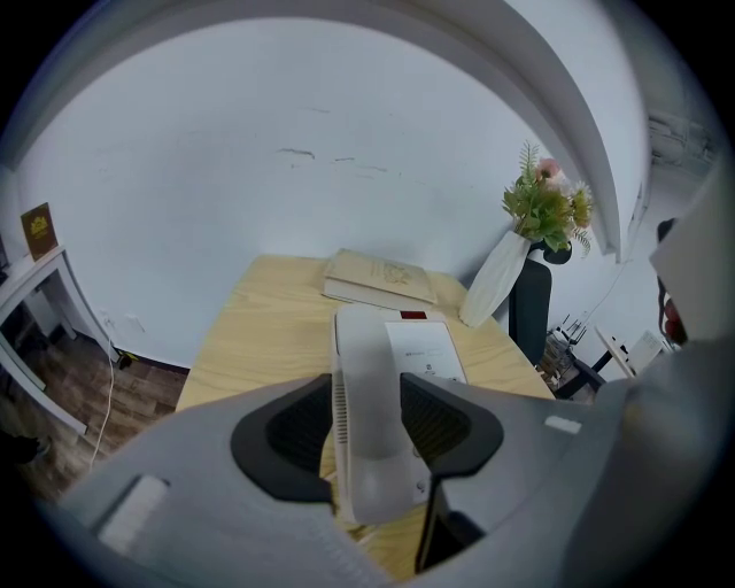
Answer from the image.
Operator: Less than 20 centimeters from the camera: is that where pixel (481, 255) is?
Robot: No
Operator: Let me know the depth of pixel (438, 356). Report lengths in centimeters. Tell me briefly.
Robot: The estimated depth of pixel (438, 356) from the camera is 19.7 centimeters.
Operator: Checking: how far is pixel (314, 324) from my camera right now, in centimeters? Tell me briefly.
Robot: The camera is separated from pixel (314, 324) by 27.5 centimeters.
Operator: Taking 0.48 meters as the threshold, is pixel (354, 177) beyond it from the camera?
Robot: No
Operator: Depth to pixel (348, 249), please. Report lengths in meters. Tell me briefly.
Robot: The camera is separated from pixel (348, 249) by 0.437 meters.
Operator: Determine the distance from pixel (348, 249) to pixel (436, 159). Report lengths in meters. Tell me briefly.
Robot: The distance from pixel (348, 249) to pixel (436, 159) is 0.332 meters.
